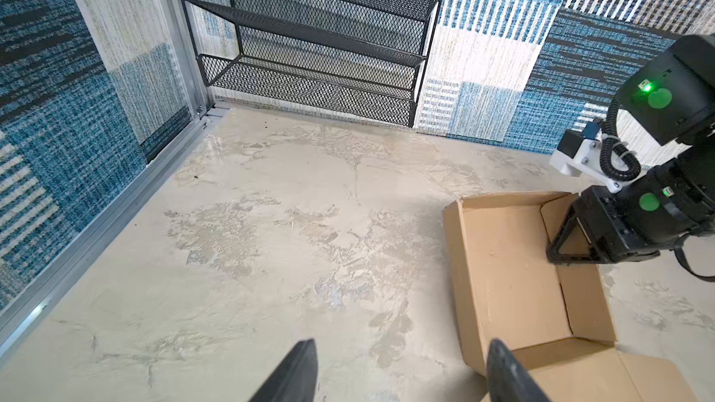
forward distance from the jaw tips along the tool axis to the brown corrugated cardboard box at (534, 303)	18.6 centimeters
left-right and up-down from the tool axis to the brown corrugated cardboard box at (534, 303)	right: 16.4 centimeters and down: 17.8 centimeters
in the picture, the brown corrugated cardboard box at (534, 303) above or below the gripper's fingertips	above
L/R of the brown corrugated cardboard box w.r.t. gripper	right
